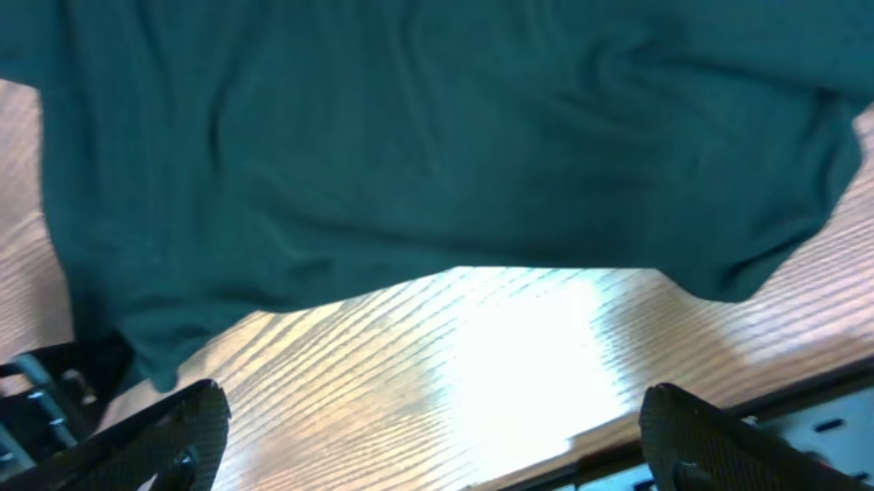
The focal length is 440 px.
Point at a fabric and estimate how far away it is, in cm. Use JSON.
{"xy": [310, 150], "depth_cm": 29.7}
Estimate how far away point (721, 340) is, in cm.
28.7
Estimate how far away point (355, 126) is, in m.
0.29
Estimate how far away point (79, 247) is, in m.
0.34
